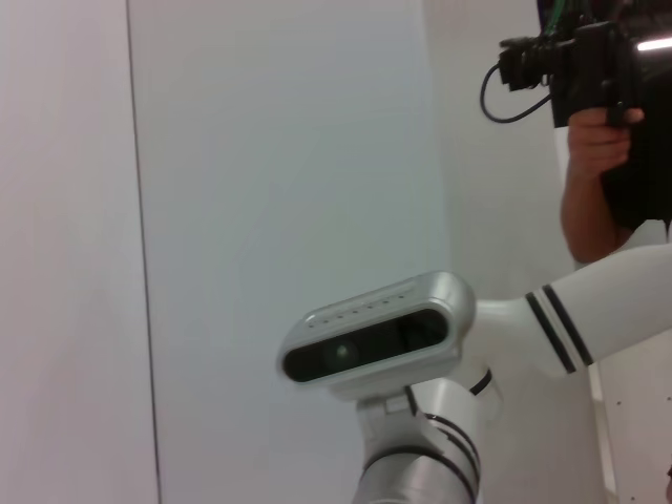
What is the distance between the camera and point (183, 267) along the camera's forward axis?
825 mm

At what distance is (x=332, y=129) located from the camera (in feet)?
2.758

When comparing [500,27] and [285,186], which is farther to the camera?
[500,27]

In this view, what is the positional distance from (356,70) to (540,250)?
104.6cm

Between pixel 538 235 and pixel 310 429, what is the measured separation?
3.751ft

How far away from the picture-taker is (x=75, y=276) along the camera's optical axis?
26.58 inches

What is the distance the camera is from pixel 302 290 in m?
0.810

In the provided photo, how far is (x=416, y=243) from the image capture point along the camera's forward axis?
0.811 m

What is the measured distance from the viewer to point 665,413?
5.759ft

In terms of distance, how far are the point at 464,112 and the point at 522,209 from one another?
1.009 ft

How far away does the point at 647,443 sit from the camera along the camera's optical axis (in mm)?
1789

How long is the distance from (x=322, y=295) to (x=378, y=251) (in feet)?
0.296

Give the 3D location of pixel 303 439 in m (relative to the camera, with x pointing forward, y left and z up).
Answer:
(0.782, 0.030, -0.225)

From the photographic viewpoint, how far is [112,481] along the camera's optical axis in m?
0.697

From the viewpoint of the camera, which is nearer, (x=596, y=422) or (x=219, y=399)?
(x=219, y=399)

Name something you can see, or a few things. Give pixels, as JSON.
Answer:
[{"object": "person", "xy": [603, 137]}]

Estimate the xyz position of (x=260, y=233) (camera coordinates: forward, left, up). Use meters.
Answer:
(0.825, 0.088, 0.027)
